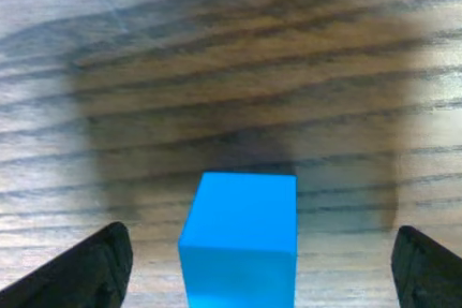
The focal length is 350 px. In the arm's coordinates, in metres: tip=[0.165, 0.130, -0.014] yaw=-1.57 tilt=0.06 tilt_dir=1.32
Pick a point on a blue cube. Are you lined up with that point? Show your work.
Blue cube: at (241, 245)
Spot straight below the gripper: (260, 243)
Gap right in the picture ≈ -0.003 m
Gap up in the picture ≈ 0.018 m
Picture right, in the arm's axes = (cos(yaw), sin(yaw)) = (cos(-1.57), sin(-1.57)) = (0.001, -1.000)
Picture up, in the arm's axes = (-sin(yaw), cos(yaw)) = (1.000, 0.001)
Move = gap right * picture right + gap up * picture up = -0.003 * (0.001, -1.000) + 0.018 * (1.000, 0.001) = (0.018, 0.003) m
Goal = tip + move = (0.165, 0.130) + (0.018, 0.003) = (0.183, 0.133) m
Length of the move = sqrt(0.018^2 + 0.003^2) = 0.018 m
Lined up (within 0.02 m)? 0.018 < 0.02, so yes
